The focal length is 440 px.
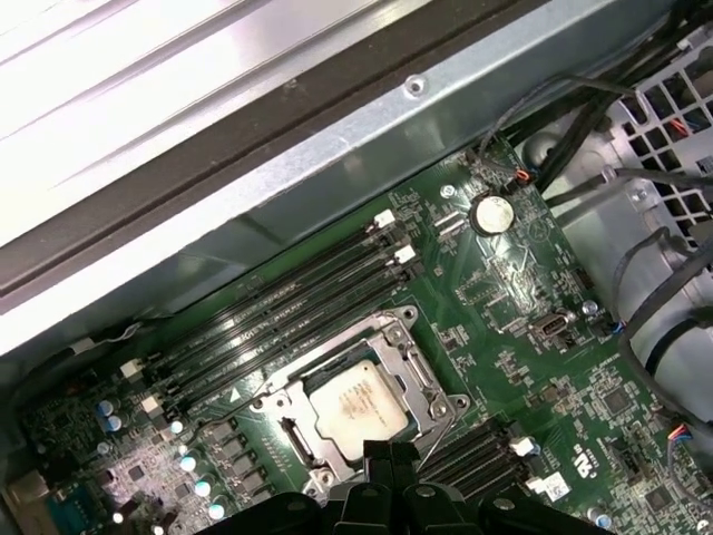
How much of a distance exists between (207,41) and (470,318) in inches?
8.76

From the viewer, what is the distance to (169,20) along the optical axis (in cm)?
26.0

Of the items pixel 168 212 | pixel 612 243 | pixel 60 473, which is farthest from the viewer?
pixel 612 243

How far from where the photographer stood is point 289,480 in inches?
9.26

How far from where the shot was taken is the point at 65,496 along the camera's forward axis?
0.228 meters

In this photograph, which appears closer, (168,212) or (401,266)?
(168,212)

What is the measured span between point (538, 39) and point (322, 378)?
0.185m

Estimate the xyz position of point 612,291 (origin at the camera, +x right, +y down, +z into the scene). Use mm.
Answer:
(150, 10, 255)

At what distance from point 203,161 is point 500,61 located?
0.065m

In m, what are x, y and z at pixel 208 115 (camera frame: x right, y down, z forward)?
(-0.087, -0.094, 0.261)

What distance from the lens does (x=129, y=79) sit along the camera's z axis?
10.23 inches

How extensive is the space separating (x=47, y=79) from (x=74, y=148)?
0.043 metres

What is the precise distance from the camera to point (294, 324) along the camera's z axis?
236mm

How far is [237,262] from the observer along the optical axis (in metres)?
0.206

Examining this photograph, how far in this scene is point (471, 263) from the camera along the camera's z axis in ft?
0.789

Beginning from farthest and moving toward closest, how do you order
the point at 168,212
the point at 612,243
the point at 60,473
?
the point at 612,243 > the point at 60,473 > the point at 168,212

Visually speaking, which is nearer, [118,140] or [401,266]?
[401,266]

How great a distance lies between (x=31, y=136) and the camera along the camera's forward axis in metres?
0.258

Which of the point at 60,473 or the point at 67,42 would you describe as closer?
the point at 60,473

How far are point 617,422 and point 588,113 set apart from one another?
17.4 centimetres

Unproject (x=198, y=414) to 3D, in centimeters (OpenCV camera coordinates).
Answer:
(-8.3, 7.5, 23.5)

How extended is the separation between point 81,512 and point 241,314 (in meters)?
0.130

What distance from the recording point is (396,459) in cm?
13.7
